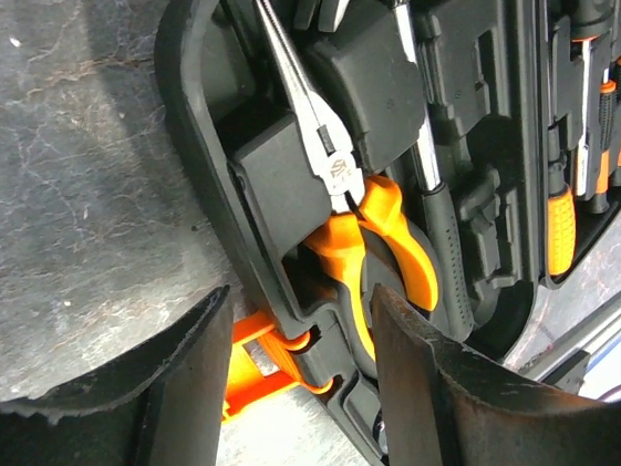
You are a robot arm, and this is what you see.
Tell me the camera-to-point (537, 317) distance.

Roughly 39.5 centimetres from the viewpoint.

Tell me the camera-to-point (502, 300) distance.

I'd estimate 29.7 centimetres.

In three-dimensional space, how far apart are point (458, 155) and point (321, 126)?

approx 10.6 centimetres

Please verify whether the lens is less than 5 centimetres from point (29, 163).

no

